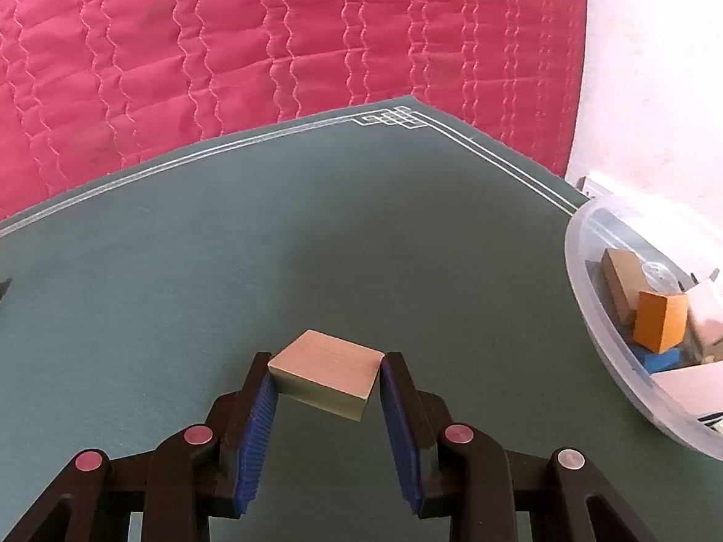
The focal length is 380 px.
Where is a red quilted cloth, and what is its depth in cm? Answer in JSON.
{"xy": [65, 11], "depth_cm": 24.9}
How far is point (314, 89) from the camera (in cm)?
43.1
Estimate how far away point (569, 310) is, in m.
0.192
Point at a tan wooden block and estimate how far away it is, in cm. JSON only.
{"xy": [331, 374], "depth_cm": 10.5}
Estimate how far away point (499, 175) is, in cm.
31.1
